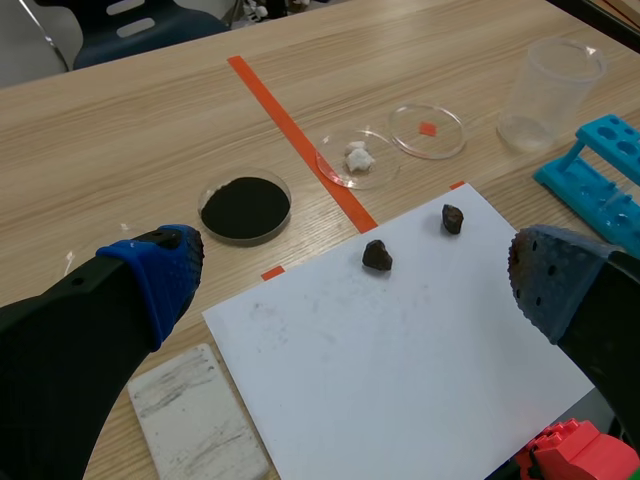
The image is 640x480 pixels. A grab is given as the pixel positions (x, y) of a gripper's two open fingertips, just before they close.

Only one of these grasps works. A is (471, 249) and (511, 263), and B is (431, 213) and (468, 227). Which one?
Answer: B

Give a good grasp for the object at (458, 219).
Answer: [[428, 212], [470, 232]]

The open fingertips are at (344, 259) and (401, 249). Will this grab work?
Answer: Yes

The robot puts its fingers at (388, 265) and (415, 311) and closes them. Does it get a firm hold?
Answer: No

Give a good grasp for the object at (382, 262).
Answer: [[356, 253], [399, 264]]

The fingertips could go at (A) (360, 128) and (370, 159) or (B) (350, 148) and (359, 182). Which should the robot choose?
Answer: B

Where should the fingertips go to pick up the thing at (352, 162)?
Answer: [[336, 147], [383, 183]]

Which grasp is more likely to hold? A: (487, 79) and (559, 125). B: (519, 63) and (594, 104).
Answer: B

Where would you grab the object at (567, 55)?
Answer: [[512, 65], [596, 99]]

